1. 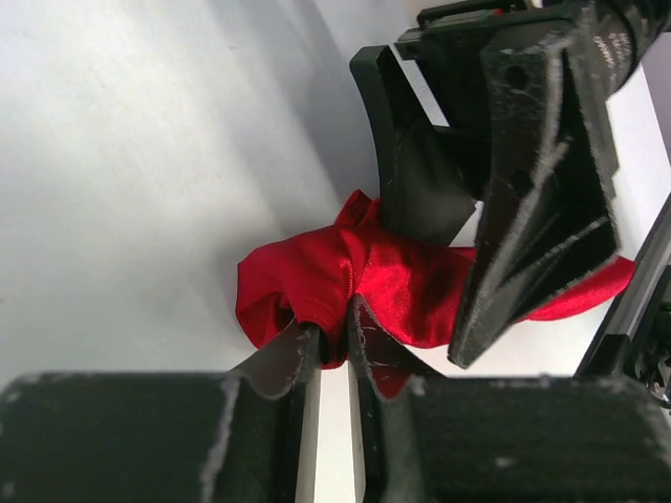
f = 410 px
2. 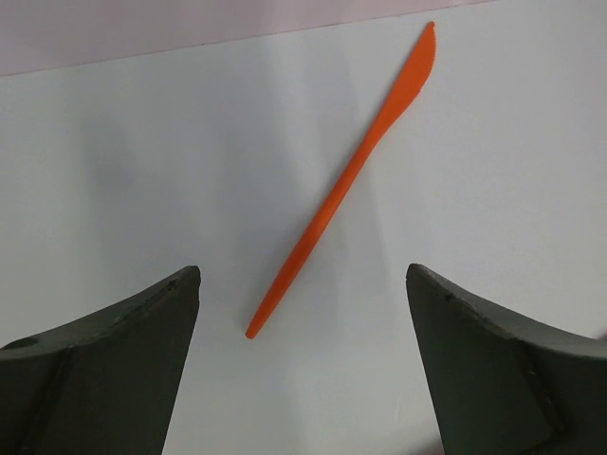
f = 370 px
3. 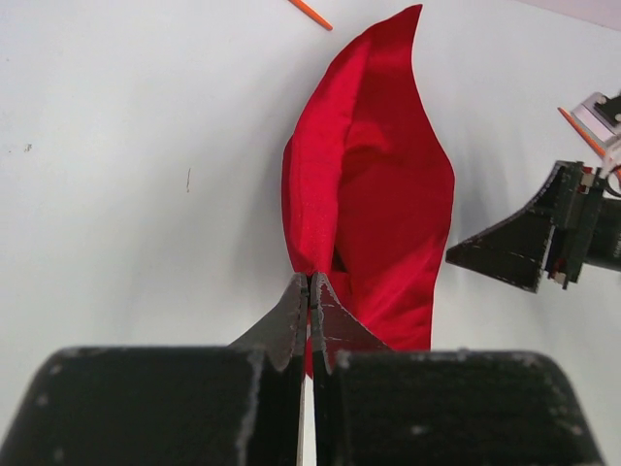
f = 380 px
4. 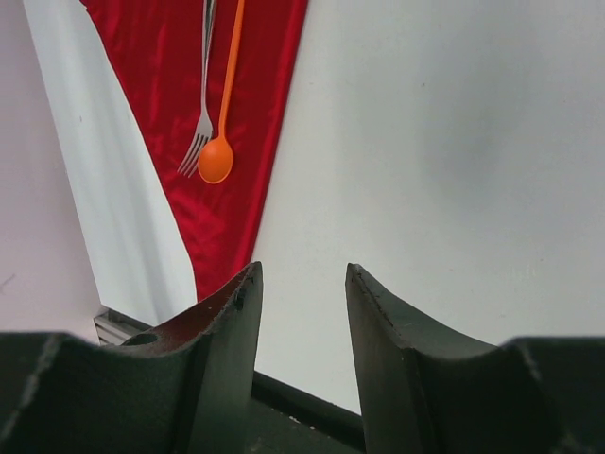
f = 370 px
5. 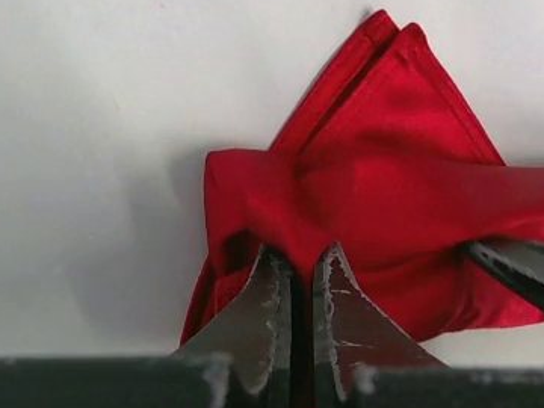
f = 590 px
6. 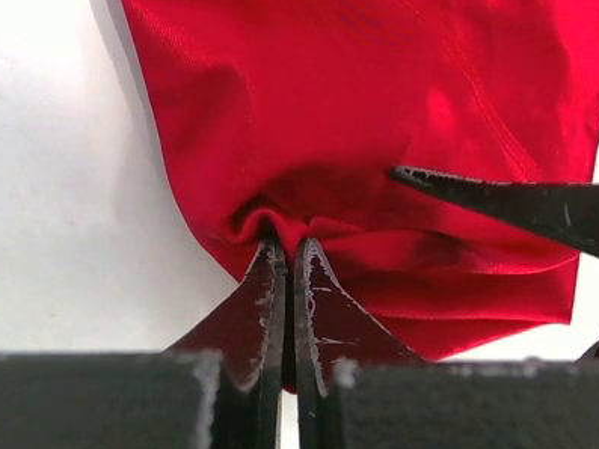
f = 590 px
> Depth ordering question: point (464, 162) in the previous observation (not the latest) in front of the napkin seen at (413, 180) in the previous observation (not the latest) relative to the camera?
nope
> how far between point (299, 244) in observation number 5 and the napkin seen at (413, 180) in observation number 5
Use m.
~0.054 meters
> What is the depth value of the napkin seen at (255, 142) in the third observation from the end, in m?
~0.336 meters
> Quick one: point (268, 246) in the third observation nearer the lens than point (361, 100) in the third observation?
yep
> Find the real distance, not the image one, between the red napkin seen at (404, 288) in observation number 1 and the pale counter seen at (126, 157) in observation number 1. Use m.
~0.117 meters
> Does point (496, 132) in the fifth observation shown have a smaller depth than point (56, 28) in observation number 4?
yep
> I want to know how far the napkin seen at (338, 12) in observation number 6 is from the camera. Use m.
~0.173 meters
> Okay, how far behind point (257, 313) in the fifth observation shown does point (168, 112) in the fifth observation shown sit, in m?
~0.049 meters
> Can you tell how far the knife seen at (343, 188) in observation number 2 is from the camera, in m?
~0.188 meters
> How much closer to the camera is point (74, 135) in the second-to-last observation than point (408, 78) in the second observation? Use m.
0.057 meters
